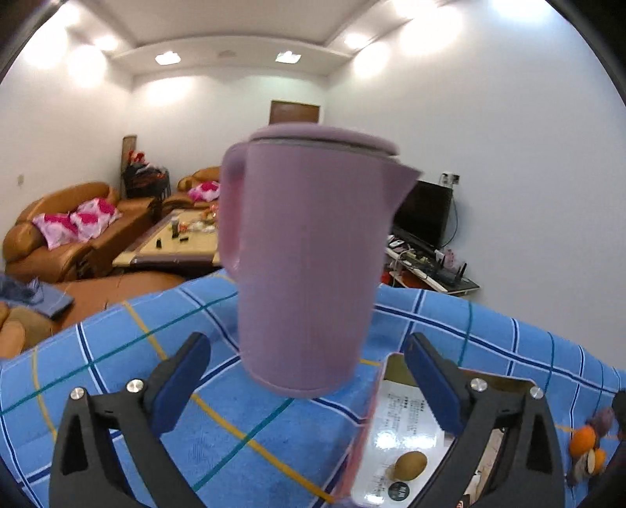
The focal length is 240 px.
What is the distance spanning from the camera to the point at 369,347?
11.09 inches

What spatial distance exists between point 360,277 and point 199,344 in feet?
0.390

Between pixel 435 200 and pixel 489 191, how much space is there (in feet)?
1.372

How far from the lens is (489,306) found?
3.883 feet

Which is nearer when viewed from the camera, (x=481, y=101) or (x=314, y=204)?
(x=314, y=204)

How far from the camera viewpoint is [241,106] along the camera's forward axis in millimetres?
3277

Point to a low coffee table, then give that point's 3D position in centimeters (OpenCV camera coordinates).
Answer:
(180,242), at (-81.1, -15.9, 138.3)

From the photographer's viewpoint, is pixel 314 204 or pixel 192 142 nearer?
pixel 314 204

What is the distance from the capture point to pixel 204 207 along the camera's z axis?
2.631m

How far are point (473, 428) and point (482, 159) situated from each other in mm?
1743

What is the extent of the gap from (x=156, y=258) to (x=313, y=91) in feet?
13.202

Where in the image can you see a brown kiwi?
(410, 465)

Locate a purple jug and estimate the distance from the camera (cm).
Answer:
(309, 254), 15.6 cm

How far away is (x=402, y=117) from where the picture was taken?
184.5 centimetres

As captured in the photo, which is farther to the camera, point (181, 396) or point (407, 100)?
point (407, 100)

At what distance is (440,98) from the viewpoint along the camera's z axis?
1349 mm

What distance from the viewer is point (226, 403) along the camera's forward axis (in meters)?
0.189

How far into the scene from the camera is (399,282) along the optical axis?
1.585 meters

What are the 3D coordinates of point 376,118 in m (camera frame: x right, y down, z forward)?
(0.787, -1.681, 2.249)

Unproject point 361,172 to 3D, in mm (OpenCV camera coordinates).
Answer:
(33, -58, 134)
